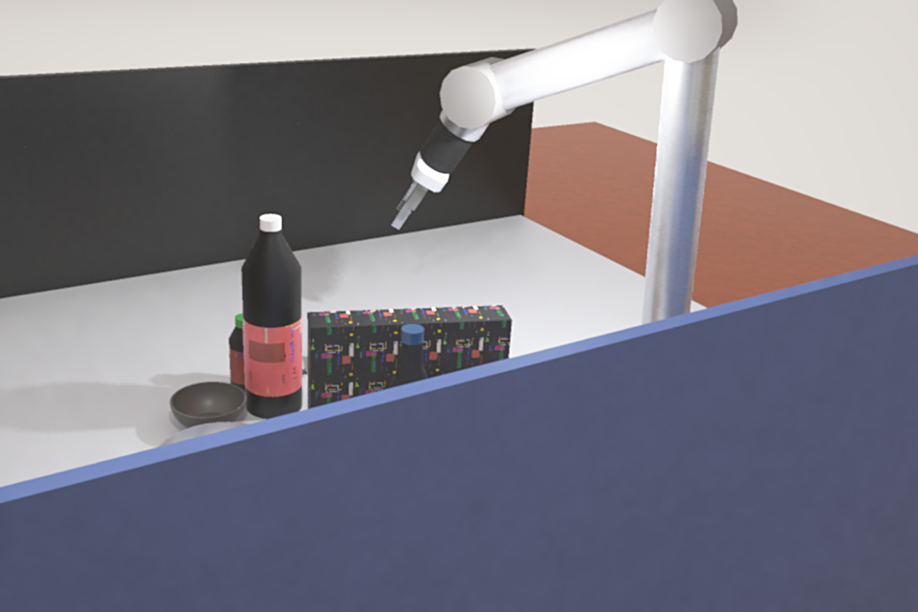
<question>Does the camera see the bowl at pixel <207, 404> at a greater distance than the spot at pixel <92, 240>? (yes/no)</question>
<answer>No</answer>
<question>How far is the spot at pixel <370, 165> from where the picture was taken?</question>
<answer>About 2.21 m</answer>
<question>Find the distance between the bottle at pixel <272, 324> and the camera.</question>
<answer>About 1.46 m</answer>
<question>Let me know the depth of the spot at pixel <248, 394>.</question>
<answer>About 1.52 m</answer>
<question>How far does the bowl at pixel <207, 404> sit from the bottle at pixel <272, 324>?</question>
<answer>About 0.18 m</answer>
